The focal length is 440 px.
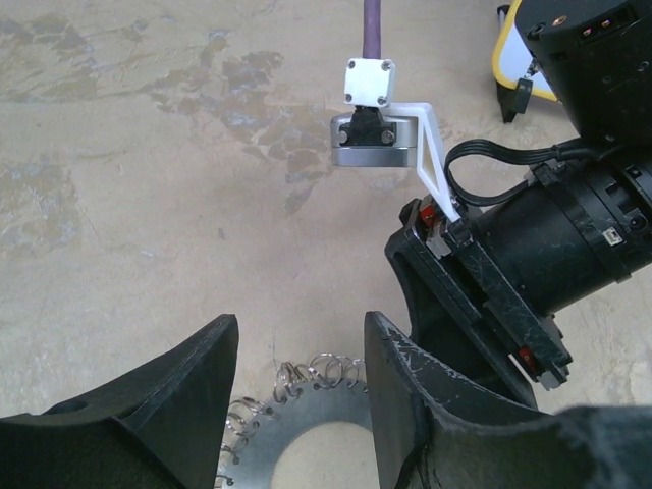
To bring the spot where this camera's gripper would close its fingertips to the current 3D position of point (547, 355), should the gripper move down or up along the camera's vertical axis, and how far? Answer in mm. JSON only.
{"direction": "down", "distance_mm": 20}

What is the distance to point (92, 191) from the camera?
317 millimetres

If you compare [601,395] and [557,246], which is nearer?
[557,246]

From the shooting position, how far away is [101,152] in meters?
0.332

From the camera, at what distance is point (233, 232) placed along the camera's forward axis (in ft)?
1.064

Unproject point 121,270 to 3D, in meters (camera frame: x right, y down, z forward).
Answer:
(-0.139, 0.018, 0.297)

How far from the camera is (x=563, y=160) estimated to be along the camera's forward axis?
0.182m

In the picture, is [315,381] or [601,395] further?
[601,395]

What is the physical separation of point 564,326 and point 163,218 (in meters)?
0.319

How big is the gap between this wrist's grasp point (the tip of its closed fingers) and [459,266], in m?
0.079

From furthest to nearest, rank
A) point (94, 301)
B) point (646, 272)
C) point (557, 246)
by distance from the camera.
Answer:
point (646, 272)
point (94, 301)
point (557, 246)

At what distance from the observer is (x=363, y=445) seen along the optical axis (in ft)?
0.911

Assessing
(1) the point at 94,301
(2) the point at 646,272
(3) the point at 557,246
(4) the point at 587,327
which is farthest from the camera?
(2) the point at 646,272

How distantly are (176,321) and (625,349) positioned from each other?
34.3 centimetres

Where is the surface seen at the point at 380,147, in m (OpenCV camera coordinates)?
(0.024, -0.043, 0.192)

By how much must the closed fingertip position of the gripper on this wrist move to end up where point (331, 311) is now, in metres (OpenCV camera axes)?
(0.012, 0.021, 0.165)

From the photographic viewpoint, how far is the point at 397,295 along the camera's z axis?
328mm

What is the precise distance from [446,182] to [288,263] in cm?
16.0

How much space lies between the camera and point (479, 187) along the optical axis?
387mm

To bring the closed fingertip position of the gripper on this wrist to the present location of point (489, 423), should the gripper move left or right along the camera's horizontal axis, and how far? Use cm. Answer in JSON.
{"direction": "right", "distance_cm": 3.1}

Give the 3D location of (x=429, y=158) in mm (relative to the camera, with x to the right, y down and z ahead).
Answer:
(45, -38, 192)

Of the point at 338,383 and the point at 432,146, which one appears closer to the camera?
the point at 432,146

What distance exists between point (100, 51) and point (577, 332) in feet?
1.504

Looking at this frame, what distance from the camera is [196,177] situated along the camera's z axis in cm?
33.8

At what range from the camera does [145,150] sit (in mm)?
340

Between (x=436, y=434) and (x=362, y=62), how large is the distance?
5.91 inches
